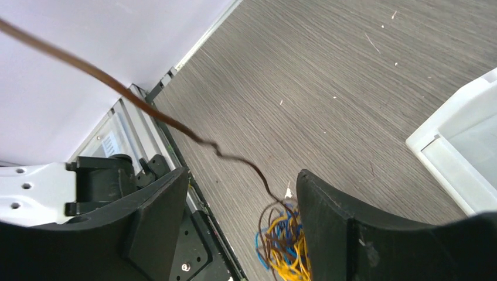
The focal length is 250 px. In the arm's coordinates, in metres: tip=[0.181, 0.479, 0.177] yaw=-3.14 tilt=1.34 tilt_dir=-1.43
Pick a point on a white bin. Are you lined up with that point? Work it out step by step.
White bin: pixel (442, 140)
Going straight down, the gripper lands at: (315, 212)
Error right in the picture ~ 0.120 m
Error up in the picture ~ 0.039 m
Picture right, in the arm's axes = (cos(yaw), sin(yaw)) = (cos(-3.14), sin(-3.14)) = (-1.000, -0.002)
Picture up, in the arm's axes = (-sin(yaw), cos(yaw)) = (0.002, -1.000)
Move = error right * picture right + error up * picture up = 0.120 * (-1.000, -0.002) + 0.039 * (0.002, -1.000) = (-0.120, -0.039) m
Target = tip + move = (0.181, 0.479) + (-0.120, -0.039) = (0.061, 0.440) m
Distance to move = sqrt((-0.120)**2 + (-0.039)**2) = 0.126 m
Lined up (within 0.02 m)? 0.126 >= 0.02, so no
